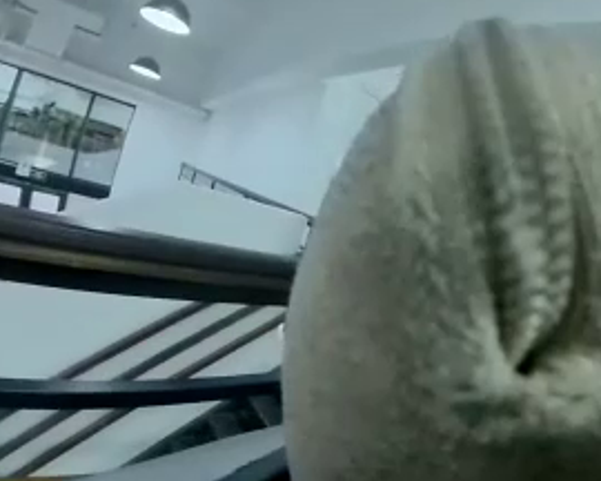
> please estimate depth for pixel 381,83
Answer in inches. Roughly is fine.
Depth: 126 inches.
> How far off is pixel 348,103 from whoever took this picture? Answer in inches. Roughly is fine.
I'd estimate 125 inches.
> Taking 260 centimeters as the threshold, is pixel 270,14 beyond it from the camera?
Yes
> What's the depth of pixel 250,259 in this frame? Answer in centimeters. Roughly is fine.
About 53 centimeters from the camera.
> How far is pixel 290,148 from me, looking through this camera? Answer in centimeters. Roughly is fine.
348 centimeters or so.
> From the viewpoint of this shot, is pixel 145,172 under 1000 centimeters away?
Yes
